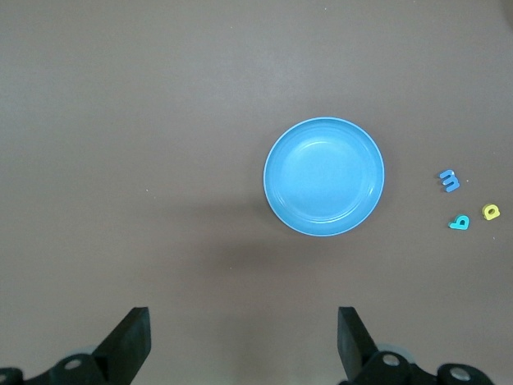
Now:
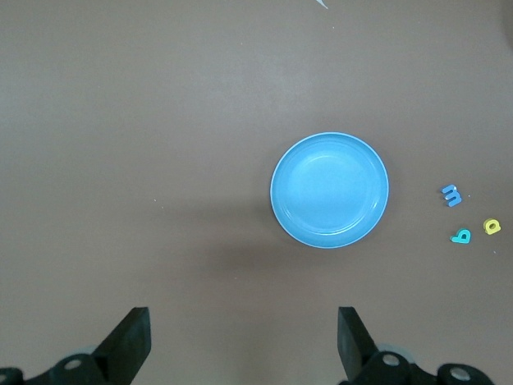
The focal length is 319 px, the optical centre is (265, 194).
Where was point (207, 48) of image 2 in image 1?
[195, 32]
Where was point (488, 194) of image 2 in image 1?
[487, 179]
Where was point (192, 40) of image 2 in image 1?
[180, 25]
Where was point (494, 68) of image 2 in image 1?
[492, 48]
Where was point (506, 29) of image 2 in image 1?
[504, 7]
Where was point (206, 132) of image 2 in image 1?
[197, 120]
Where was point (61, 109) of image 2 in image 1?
[48, 99]
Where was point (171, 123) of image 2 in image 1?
[160, 111]
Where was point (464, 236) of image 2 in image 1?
[462, 222]
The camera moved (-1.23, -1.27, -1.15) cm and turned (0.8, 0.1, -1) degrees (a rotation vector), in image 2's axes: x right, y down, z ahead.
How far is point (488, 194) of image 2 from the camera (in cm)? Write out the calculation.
Same point in image 1: (487, 179)
Lens distortion: small
Corrected for the turn = (487, 179) rotated by (-0.8, -0.1, 1) degrees = (486, 187)
Shift in y = 187 - 194 = -7 px, too small to triangulate
Depth ≈ 55.5 cm
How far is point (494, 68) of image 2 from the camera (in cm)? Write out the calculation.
Same point in image 1: (492, 48)
Lens distortion: small
Corrected for the turn = (492, 48) rotated by (-0.8, -0.1, 1) degrees = (492, 57)
Shift in y = 57 - 68 = -11 px
Pixels from centre = 57 - 194 = -137 px
Depth = (focal length · move down - pixels from centre · move ahead) / shift = (319 · (-1.27) - (-137) · (-1.15)) / (-11) = (-405.13 - 157.55) / (-11) = -562.68 / (-11) = 51.2 cm
